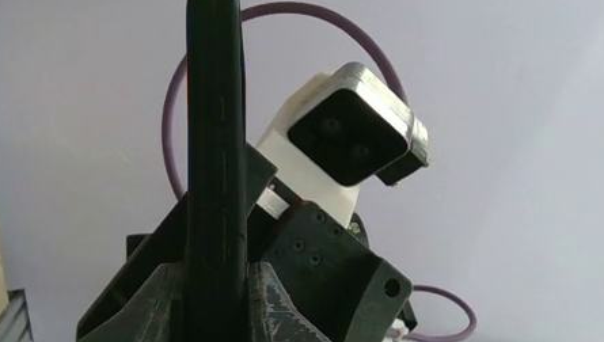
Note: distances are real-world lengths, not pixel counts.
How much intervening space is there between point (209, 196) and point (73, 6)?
2.301 ft

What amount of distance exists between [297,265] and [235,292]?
0.146 m

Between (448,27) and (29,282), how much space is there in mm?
669

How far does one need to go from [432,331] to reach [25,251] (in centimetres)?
59.4

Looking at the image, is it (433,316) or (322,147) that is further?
(433,316)

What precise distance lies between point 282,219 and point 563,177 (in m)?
0.755

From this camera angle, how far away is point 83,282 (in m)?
0.767

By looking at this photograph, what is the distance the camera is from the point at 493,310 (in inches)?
35.55

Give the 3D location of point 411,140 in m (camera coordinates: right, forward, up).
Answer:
(0.047, 0.260, 0.013)

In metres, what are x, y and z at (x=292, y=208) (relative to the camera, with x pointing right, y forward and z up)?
(-0.005, 0.254, -0.016)

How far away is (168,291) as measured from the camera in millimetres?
115

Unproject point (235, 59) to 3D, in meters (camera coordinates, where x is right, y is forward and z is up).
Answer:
(-0.013, 0.109, 0.021)

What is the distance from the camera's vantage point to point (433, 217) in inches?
33.92

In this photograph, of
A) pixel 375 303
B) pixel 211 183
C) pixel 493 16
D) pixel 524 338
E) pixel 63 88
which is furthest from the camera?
pixel 524 338

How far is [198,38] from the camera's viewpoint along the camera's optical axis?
0.108m

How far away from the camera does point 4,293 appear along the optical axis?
2.285 feet

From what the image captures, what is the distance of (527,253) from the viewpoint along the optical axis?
90.1 cm

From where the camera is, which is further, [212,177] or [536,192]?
[536,192]

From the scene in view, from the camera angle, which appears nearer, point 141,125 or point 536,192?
point 141,125

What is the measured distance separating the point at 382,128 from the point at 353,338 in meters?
0.089

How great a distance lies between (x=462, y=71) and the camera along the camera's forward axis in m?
0.840

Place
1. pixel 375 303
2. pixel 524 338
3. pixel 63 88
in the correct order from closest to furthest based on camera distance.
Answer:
1. pixel 375 303
2. pixel 63 88
3. pixel 524 338

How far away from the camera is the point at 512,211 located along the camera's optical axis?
2.906ft
